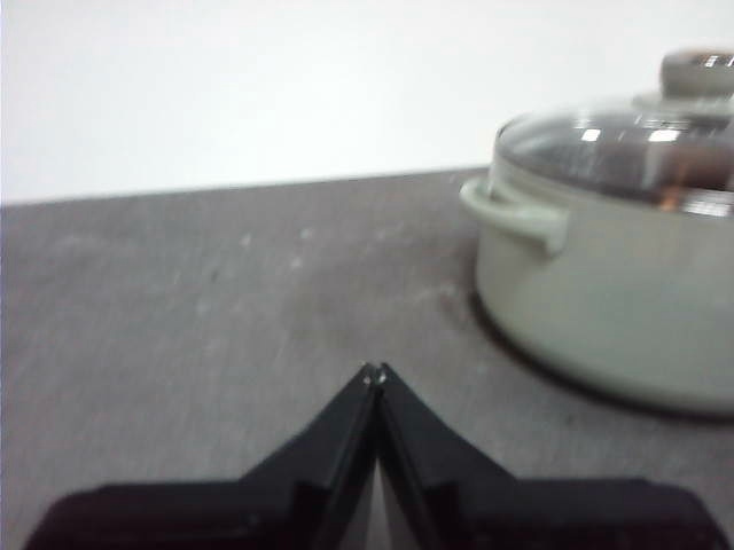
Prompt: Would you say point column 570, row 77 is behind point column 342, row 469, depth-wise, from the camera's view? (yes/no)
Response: yes

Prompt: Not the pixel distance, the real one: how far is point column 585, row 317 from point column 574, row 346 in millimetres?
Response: Close to 21 millimeters.

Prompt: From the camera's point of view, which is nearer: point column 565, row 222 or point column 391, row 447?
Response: Point column 391, row 447.

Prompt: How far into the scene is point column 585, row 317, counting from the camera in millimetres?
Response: I'd estimate 296 millimeters.

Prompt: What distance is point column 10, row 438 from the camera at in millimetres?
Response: It's about 311 millimeters away.

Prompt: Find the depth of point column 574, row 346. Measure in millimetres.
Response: Estimated at 307 millimeters.

